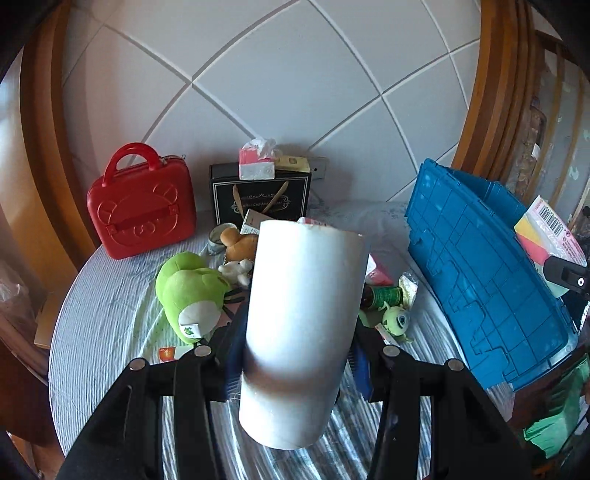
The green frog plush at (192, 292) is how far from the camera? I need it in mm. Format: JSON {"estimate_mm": 331}
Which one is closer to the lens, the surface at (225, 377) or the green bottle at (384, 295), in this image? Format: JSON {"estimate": "surface at (225, 377)"}
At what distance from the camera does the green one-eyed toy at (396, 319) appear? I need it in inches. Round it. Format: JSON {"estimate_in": 17}
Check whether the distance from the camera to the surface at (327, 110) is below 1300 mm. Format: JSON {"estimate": true}
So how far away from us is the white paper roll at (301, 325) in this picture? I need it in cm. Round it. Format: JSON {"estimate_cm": 8}
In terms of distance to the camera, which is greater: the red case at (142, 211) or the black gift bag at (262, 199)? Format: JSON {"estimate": "black gift bag"}
